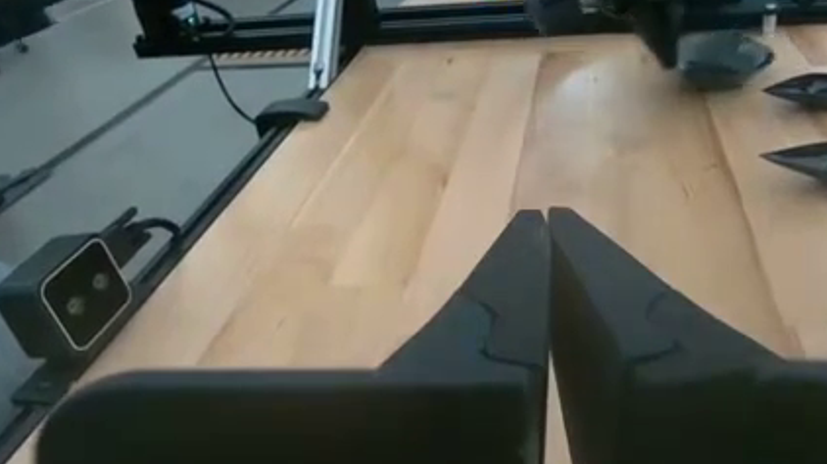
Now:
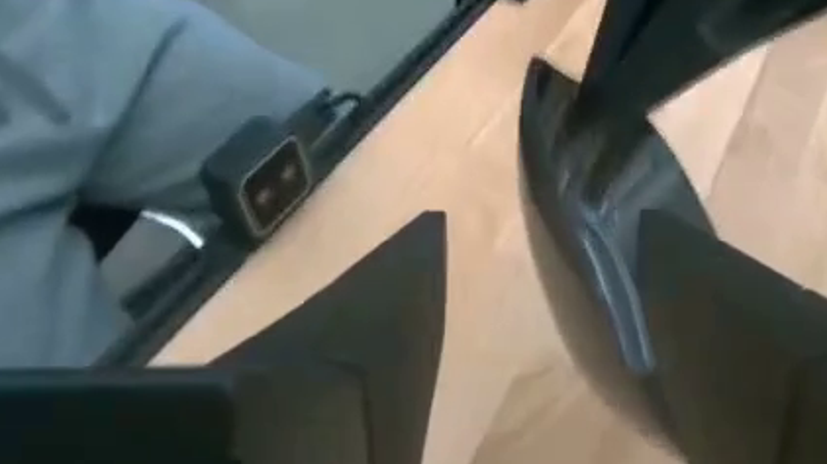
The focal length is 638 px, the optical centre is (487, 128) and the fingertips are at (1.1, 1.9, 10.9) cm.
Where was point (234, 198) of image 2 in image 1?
[38, 311]
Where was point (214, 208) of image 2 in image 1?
[24, 345]
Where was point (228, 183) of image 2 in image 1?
[26, 295]
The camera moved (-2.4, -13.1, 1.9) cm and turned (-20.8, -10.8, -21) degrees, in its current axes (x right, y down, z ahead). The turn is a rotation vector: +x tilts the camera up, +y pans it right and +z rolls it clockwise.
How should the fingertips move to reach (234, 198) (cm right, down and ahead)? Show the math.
Match in image 1: (38, 311)
Lens distortion: small
Without the rotation = (38, 311) rotated by (20.8, 10.8, 21) degrees = (204, -62)
Disparity in y = -62 - 198 = -260 px
Pixels from centre = -62 - 128 = -190 px
Depth = (focal length * move down - pixels from centre * move ahead) / disparity = (638 * (-13.1) - (-190) * 1.9) / (-260) = (-8357.8 - (-361)) / (-260) = -7996.8 / (-260) = 30.8 cm
Right of the camera = (x - centre x) * depth / focal length = (234 - 487) * 30.8 / 638 = -12.2 cm
Down from the camera = (y - centre y) * depth / focal length = (198 - 128) * 30.8 / 638 = 3.4 cm
Offset = (right, down, depth) - fingertips = (-12.2, 3.4, 30.8) - (1.1, 1.9, 10.9) = (-13.3, 1.5, 19.9) cm
Between the fingers? no
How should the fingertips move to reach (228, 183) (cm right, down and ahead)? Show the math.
Match in image 1: (26, 295)
Lens distortion: small
Without the rotation = (26, 295) rotated by (20.8, 10.8, 21) degrees = (196, -80)
Disparity in y = -80 - 183 = -263 px
Pixels from centre = -80 - 128 = -208 px
Depth = (focal length * move down - pixels from centre * move ahead) / disparity = (638 * (-13.1) - (-208) * 1.9) / (-263) = (-8357.8 - (-395.2)) / (-263) = -7962.6 / (-263) = 30.3 cm
Right of the camera = (x - centre x) * depth / focal length = (228 - 487) * 30.3 / 638 = -12.3 cm
Down from the camera = (y - centre y) * depth / focal length = (183 - 128) * 30.3 / 638 = 2.6 cm
Offset = (right, down, depth) - fingertips = (-12.3, 2.6, 30.3) - (1.1, 1.9, 10.9) = (-13.4, 0.7, 19.4) cm
Between the fingers? no
